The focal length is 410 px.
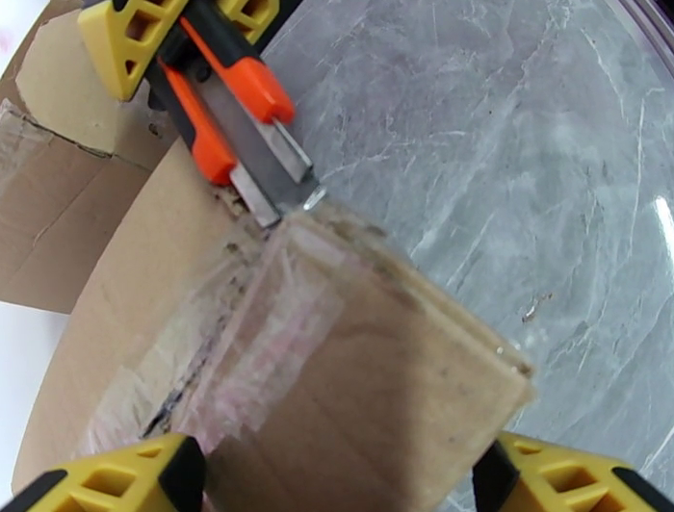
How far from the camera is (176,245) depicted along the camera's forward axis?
113mm

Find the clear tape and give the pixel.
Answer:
[265, 342]

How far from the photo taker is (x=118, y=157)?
180mm

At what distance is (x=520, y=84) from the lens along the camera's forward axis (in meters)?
0.251

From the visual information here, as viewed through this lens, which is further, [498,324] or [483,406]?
[498,324]

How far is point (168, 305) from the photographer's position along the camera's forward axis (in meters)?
0.107

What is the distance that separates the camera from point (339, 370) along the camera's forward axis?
0.074 m

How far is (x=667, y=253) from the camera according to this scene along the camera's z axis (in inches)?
6.71

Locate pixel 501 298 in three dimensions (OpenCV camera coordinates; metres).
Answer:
(0.094, 0.024, 0.218)

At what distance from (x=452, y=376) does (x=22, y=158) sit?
20.0 centimetres

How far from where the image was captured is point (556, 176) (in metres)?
0.220

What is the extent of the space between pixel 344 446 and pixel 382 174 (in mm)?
237

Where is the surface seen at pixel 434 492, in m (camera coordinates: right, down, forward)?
(0.018, 0.043, 0.062)

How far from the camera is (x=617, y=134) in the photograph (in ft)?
0.670

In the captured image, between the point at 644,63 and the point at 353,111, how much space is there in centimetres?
24.6

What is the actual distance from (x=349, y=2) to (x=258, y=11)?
0.319 metres

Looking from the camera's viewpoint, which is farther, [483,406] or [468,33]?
[468,33]

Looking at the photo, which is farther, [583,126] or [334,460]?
[583,126]

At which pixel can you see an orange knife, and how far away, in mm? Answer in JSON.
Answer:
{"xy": [268, 92], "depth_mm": 94}
